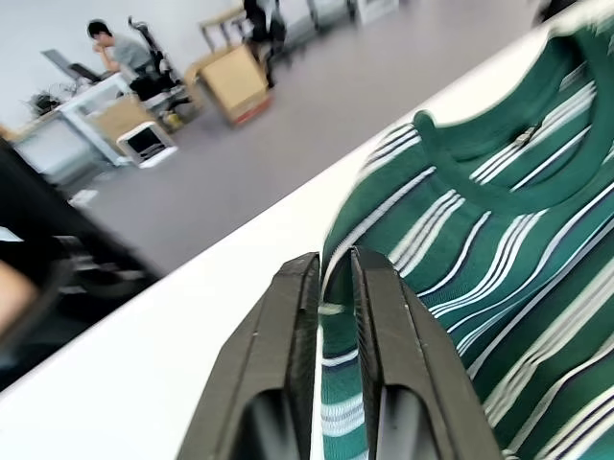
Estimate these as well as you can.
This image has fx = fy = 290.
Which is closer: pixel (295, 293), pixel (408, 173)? pixel (295, 293)
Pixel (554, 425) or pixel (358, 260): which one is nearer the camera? pixel (358, 260)
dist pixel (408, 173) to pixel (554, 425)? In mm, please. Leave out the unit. 167
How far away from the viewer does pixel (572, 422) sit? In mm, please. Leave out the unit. 160
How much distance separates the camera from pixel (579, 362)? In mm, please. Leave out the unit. 176
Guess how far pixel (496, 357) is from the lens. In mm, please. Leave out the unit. 184
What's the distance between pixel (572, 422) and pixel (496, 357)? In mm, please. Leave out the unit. 48
